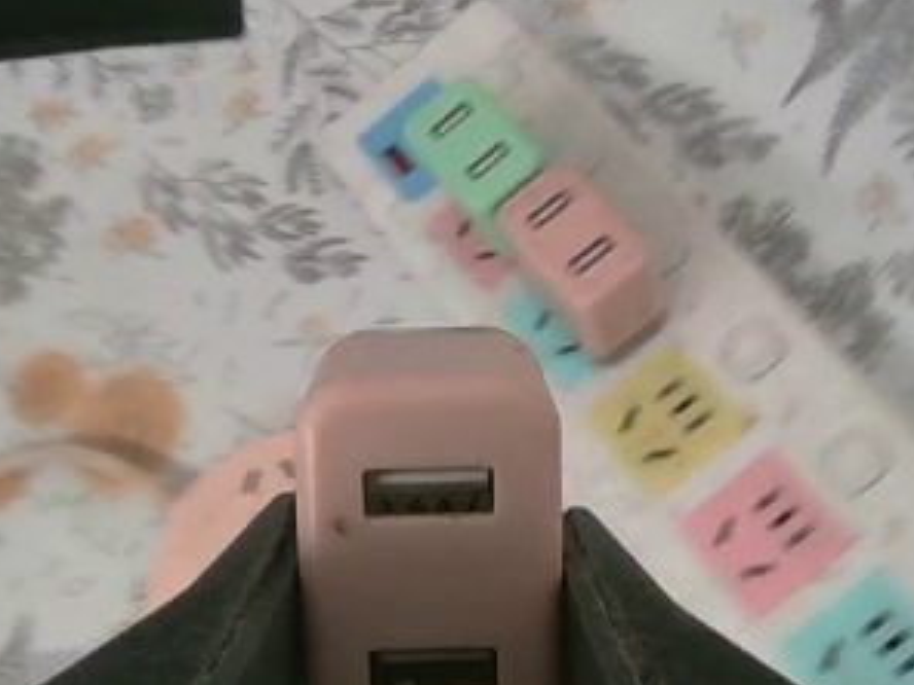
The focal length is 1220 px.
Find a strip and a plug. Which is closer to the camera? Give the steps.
Strip: pixel (807, 408), depth ≈ 33.1 cm
Plug: pixel (427, 470), depth ≈ 11.5 cm
Compare the depths: 11.5 < 33.1
Closer: plug
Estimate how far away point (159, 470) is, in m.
0.428
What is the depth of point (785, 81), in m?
0.394
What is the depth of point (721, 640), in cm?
9.9
